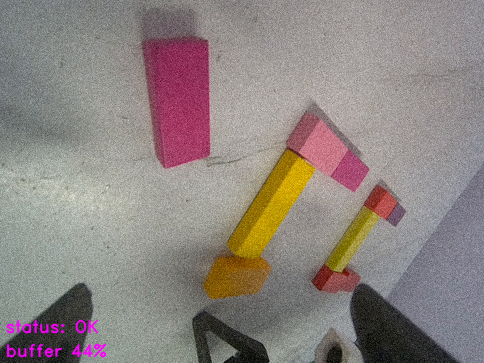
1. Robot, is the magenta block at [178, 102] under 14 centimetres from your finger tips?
yes
